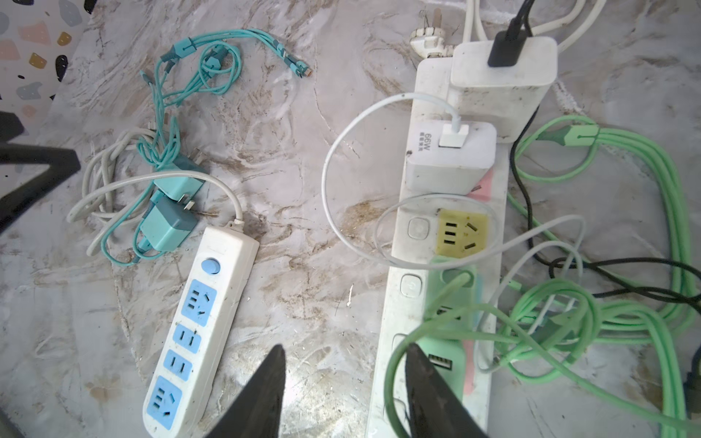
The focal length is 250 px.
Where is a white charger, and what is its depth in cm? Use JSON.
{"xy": [449, 158], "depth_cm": 14.6}
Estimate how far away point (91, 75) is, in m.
0.41
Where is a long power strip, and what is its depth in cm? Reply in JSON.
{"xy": [178, 393], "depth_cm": 22.6}
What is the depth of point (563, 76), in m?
0.21
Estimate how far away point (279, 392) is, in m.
0.09
